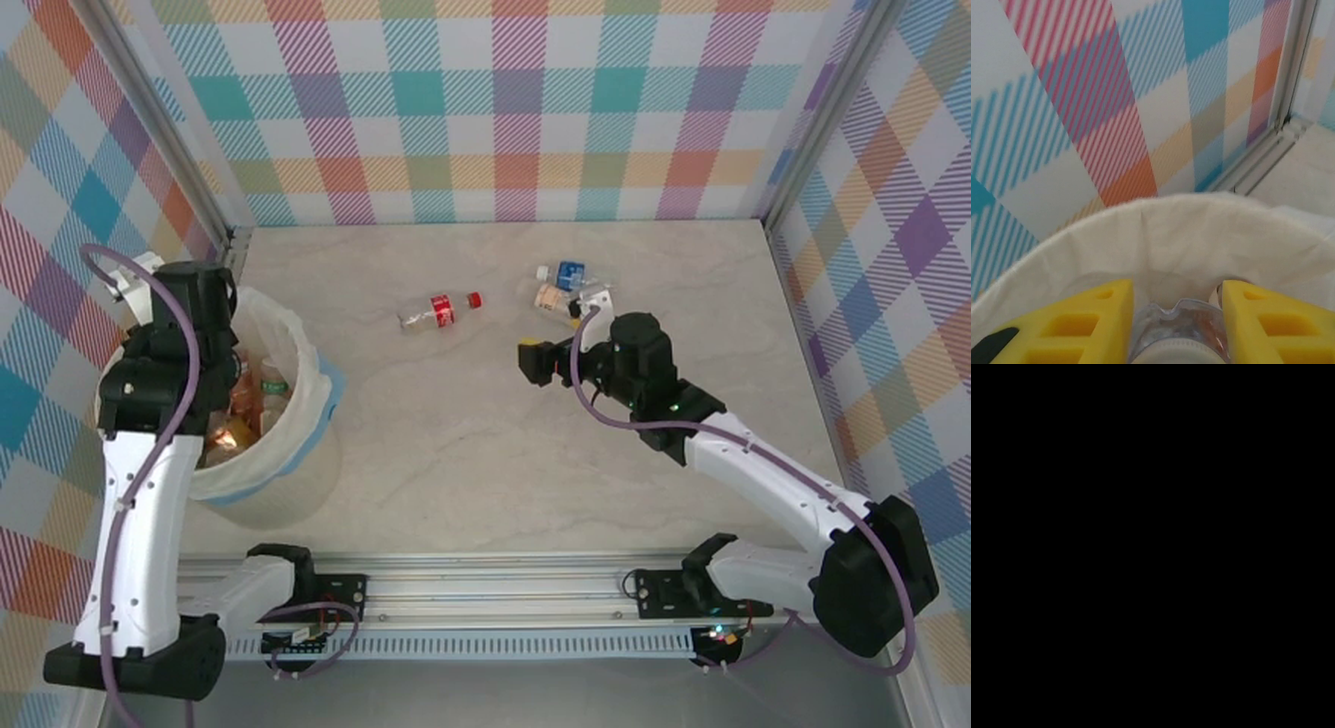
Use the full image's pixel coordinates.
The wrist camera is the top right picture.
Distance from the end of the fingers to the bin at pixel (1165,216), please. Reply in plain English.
Straight-line range from the fingertips to the bin at pixel (1165,216): 0.113 m.
